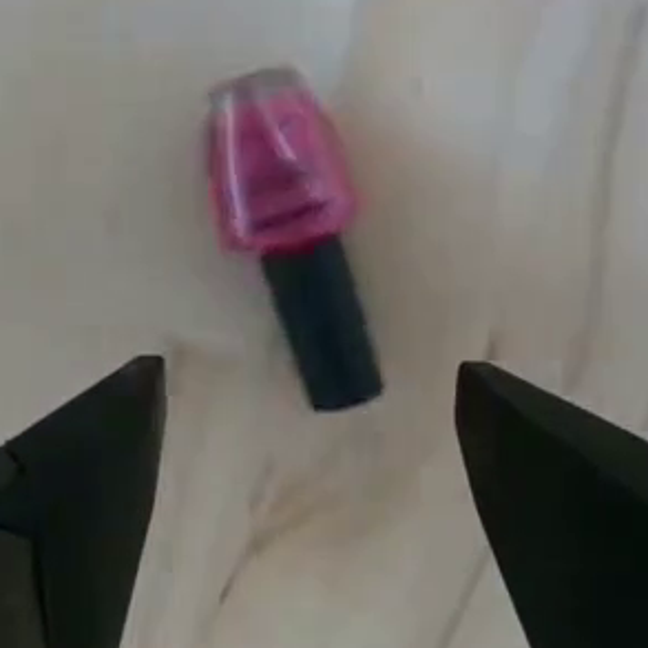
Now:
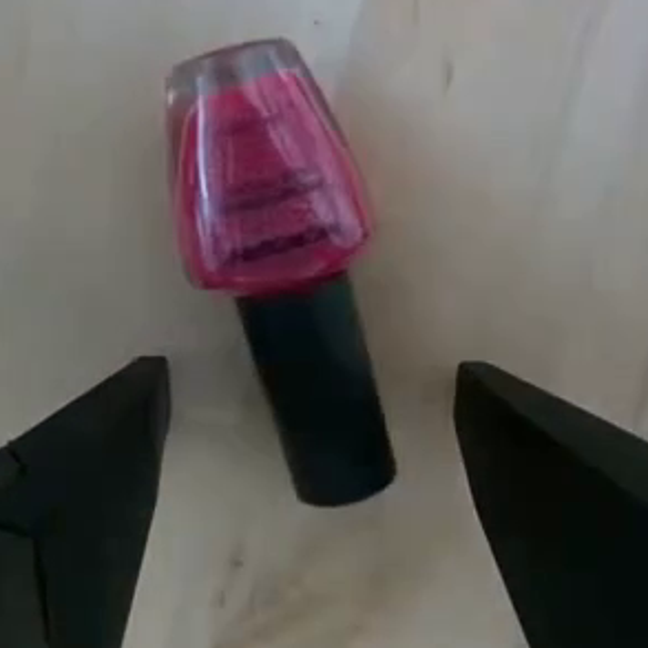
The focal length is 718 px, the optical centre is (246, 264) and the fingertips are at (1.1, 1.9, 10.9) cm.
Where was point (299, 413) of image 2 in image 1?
[308, 342]
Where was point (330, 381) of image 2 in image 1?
[330, 316]
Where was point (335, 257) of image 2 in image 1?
[329, 223]
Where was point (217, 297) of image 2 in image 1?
[244, 257]
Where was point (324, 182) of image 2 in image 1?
[319, 170]
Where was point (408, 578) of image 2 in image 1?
[403, 474]
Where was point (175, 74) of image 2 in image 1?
[211, 92]
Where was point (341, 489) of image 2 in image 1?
[342, 396]
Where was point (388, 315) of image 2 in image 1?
[376, 266]
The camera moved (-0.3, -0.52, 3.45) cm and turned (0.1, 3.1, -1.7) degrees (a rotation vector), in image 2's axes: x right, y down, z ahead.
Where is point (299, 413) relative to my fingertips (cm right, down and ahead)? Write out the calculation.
In image 1: (308, 342)
Lens distortion: small
With the camera's turn undone = (308, 342) rotated by (-0.1, -3.1, 1.7) degrees = (267, 344)
Shift in y = 344 - 413 = -69 px
Pixels from centre = 344 - 264 = 80 px
Depth = (focal length * move down - pixels from centre * move ahead) / shift = (718 * (-0.52) - 80 * 3.45) / (-69) = (-373.36 - 276) / (-69) = -649.36 / (-69) = 9.4 cm
Right of the camera = (x - centre x) * depth / focal length = (299 - 246) * 9.4 / 718 = 0.7 cm
Down from the camera = (y - centre y) * depth / focal length = (413 - 264) * 9.4 / 718 = 2.0 cm
Offset = (right, down, depth) - fingertips = (0.7, 2.0, 9.4) - (1.1, 1.9, 10.9) = (-0.4, 0.1, -1.5) cm
Between the fingers? yes
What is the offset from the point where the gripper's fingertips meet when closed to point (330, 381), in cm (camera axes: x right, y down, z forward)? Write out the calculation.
In image 1: (330, 316)
Lens distortion: small
With the camera's turn undone = (330, 316) rotated by (-0.1, -3.1, 1.7) degrees = (289, 319)
Shift in y = 319 - 381 = -62 px
Pixels from centre = 319 - 264 = 55 px
Depth = (focal length * move down - pixels from centre * move ahead) / shift = (718 * (-0.52) - 55 * 3.45) / (-62) = (-373.36 - 189.75) / (-62) = -563.11 / (-62) = 9.1 cm
Right of the camera = (x - centre x) * depth / focal length = (330 - 246) * 9.1 / 718 = 1.1 cm
Down from the camera = (y - centre y) * depth / focal length = (381 - 264) * 9.1 / 718 = 1.5 cm
Offset = (right, down, depth) - fingertips = (1.1, 1.5, 9.1) - (1.1, 1.9, 10.9) = (0.0, -0.4, -1.8) cm
Between the fingers? yes
